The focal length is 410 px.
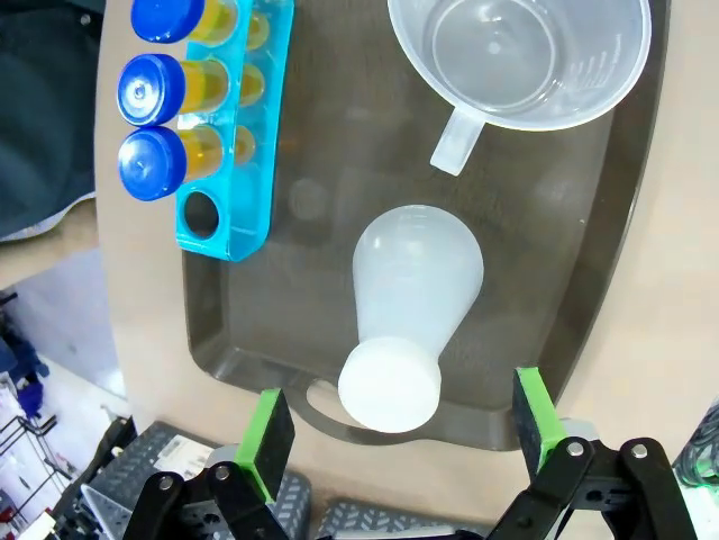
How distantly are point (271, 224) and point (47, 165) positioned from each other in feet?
0.91

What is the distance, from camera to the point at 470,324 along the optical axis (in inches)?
11.08

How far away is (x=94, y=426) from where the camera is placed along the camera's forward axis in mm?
2096

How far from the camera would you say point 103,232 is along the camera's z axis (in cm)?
33.0

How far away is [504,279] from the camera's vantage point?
0.26 m

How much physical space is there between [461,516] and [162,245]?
39.8 centimetres

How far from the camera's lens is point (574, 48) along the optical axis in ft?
0.63

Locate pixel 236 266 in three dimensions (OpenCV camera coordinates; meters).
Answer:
(-0.096, -0.008, 0.303)

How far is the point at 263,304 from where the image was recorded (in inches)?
12.26

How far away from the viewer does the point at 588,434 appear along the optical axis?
9.8 cm

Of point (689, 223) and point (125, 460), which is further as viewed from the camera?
point (125, 460)

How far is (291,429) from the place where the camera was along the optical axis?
0.15 metres

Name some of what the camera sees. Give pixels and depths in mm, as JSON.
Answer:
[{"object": "flask", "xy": [413, 286], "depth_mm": 184}, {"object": "rack", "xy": [230, 135], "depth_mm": 205}]

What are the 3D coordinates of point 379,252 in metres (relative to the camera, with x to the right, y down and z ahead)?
(0.009, -0.012, 0.209)

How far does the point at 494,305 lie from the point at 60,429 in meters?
3.29

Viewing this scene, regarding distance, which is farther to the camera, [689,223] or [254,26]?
[689,223]

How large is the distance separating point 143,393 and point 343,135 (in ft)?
1.17

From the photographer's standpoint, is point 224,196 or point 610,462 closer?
point 610,462
